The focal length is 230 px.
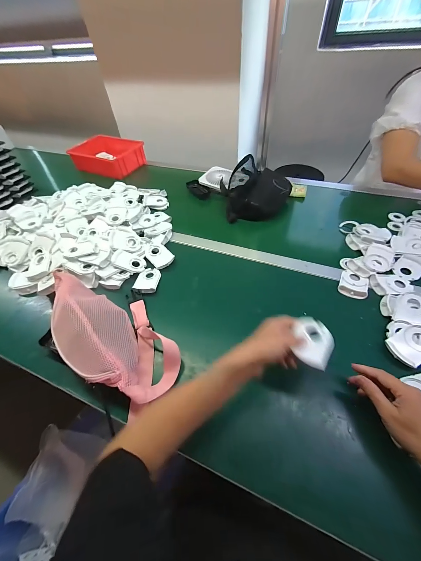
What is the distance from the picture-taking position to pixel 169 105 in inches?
48.55

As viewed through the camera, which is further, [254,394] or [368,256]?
[368,256]

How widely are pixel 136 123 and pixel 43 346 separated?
1337 millimetres

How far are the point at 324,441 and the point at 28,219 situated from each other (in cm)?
92.9

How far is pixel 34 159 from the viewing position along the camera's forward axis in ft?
4.817

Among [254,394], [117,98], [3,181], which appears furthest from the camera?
[117,98]

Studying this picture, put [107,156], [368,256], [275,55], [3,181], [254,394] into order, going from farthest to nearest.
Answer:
[107,156], [3,181], [275,55], [368,256], [254,394]

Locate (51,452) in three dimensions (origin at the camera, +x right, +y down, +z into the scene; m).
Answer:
(-0.520, 0.563, 0.755)

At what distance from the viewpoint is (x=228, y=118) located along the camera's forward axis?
1.179 metres

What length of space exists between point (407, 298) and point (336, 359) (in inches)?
7.89

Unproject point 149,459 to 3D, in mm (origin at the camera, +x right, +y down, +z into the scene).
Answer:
(-76, 223, 288)

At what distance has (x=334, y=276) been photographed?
21.85 inches

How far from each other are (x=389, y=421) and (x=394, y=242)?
471mm

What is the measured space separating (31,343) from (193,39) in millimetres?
1331

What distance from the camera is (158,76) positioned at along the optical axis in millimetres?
1146

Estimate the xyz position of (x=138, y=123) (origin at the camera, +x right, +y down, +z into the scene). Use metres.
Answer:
(-0.412, -0.897, 1.322)

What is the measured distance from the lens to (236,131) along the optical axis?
1.193 m

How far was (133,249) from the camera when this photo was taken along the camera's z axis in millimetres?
646

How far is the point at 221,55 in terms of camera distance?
1.017m

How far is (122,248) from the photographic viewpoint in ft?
2.083

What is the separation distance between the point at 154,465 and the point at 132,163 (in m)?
1.055

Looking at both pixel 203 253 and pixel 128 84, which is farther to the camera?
pixel 128 84

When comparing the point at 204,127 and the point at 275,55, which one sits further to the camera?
the point at 204,127
